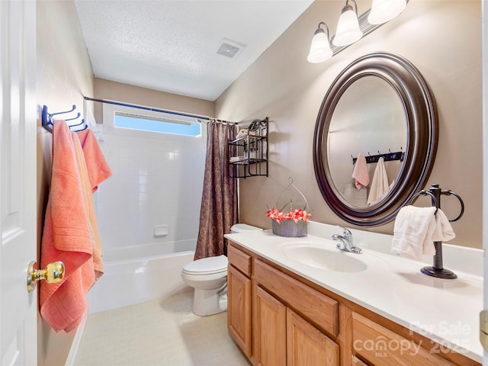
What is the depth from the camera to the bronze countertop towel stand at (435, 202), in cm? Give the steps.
Edges: (437, 184), (447, 279)
Real size across the view ≈ 38.0 cm
Size in pixels = √((447 − 437)² + (279 − 184)²) = 96 px
Focal length ≈ 210 px
Distance from the camera = focal length × real size / size in pixels = 210 × 38.0 / 96 = 83.1 cm
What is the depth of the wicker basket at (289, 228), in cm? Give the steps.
Edges: (271, 227), (307, 229)
Real size across the view ≈ 26.0 cm
Size in pixels = √((307 − 271)² + (229 − 227)²) = 36 px
Distance from the camera = focal length × real size / size in pixels = 210 × 26.0 / 36 = 151.7 cm
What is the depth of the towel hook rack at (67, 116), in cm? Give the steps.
Edges: (41, 124), (88, 124)
Real size across the view ≈ 22.4 cm
Size in pixels = 88 − 41 = 47 px
Distance from the camera = focal length × real size / size in pixels = 210 × 22.4 / 47 = 100.1 cm
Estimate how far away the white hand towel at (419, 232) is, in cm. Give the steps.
Edges: (393, 235), (455, 235)
Real size across the view ≈ 23.6 cm
Size in pixels = 455 − 393 = 62 px
Distance from the camera = focal length × real size / size in pixels = 210 × 23.6 / 62 = 79.9 cm
